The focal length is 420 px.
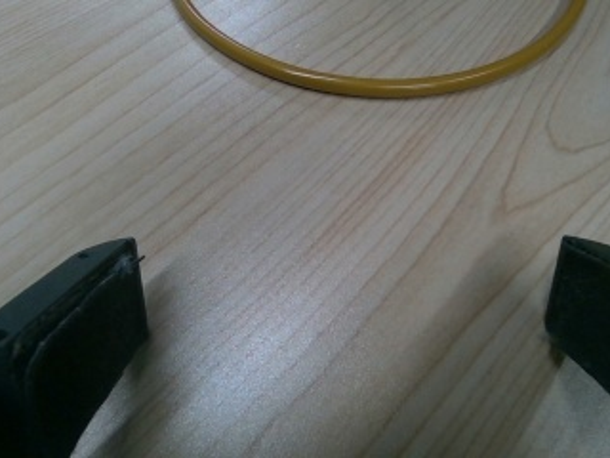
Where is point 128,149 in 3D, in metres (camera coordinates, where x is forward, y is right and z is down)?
(0.120, -0.052, -0.023)

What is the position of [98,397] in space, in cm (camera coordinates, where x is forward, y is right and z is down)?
(7.0, -3.5, 2.9)

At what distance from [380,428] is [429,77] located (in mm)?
99

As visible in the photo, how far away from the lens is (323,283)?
10.2 cm

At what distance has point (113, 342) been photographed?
73mm

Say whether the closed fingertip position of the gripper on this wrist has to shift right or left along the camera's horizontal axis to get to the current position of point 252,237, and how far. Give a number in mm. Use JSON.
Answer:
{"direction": "left", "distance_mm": 22}

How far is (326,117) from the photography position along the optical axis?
0.125 meters

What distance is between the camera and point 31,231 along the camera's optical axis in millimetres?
109

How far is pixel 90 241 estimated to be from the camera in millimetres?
107

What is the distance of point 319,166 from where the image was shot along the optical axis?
0.383ft

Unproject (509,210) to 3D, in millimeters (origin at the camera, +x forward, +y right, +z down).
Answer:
(110, 54, -5)

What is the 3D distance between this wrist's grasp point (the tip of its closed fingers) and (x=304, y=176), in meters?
0.024

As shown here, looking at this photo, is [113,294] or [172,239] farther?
[172,239]

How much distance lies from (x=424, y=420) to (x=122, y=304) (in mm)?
66

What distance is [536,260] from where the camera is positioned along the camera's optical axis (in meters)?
0.104

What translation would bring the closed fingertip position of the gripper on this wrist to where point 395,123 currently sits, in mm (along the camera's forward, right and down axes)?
(10, 18, -39)

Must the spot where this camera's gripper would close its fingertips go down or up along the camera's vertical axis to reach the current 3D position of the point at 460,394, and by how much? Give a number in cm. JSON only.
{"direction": "down", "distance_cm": 2.8}

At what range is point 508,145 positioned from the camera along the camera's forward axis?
4.71 inches

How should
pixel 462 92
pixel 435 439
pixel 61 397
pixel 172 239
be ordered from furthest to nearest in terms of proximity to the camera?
pixel 462 92
pixel 172 239
pixel 435 439
pixel 61 397

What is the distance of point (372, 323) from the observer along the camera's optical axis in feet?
0.319

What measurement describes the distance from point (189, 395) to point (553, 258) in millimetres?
94

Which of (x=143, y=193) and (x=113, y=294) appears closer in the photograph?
(x=113, y=294)

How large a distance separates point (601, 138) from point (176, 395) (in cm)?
13.5

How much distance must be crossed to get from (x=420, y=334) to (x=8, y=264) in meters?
0.104

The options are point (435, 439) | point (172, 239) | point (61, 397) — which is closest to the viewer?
point (61, 397)

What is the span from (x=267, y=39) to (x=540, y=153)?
0.306 feet

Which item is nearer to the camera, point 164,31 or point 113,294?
point 113,294
